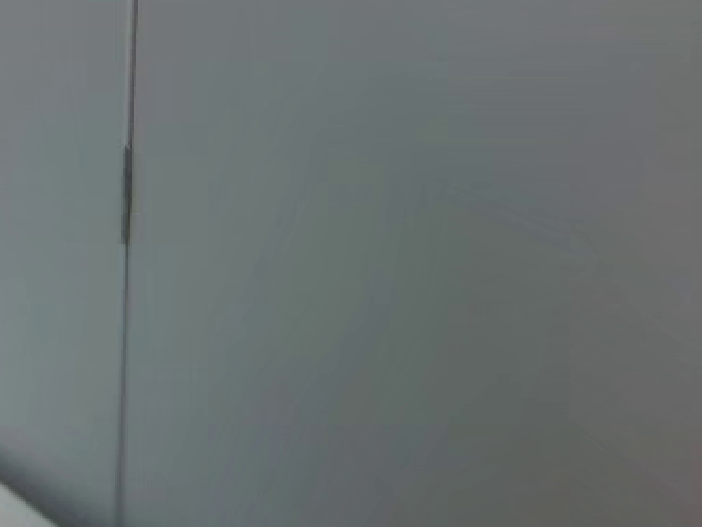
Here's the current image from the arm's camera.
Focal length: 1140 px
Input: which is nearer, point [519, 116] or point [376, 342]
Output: Between point [519, 116] and point [376, 342], the one more in the foreground is point [519, 116].
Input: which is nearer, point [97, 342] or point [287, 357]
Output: Between point [97, 342] and point [287, 357], the one more in the foreground is point [287, 357].
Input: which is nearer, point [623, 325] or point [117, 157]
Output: Between point [623, 325] and point [117, 157], the one more in the foreground is point [623, 325].
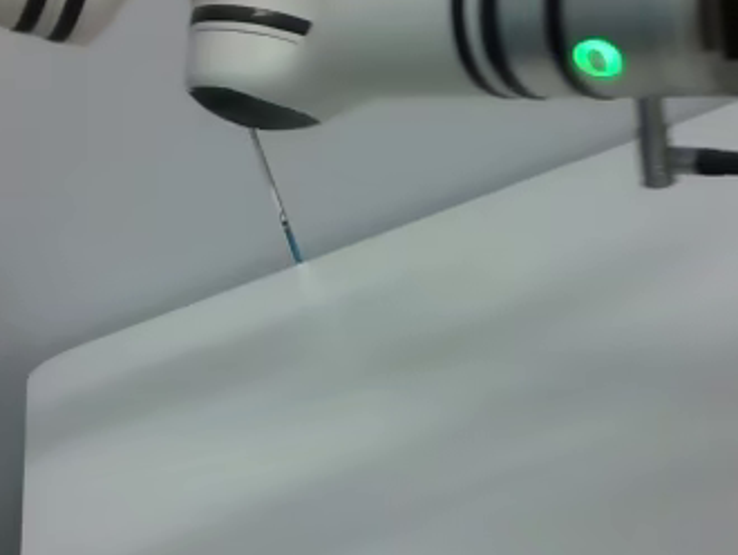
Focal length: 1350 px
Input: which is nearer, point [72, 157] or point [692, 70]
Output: Between point [72, 157] and point [692, 70], the one more in the foreground is point [692, 70].
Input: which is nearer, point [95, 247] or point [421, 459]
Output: Between point [95, 247] and point [421, 459], the one more in the foreground is point [421, 459].
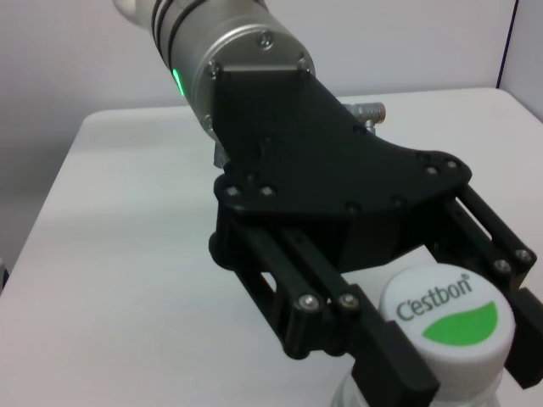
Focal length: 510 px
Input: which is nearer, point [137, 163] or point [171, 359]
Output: Between point [137, 163] and point [171, 359], the one more in the foreground is point [171, 359].
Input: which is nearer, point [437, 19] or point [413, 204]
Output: Between point [437, 19] and point [413, 204], the one more in the foreground is point [413, 204].
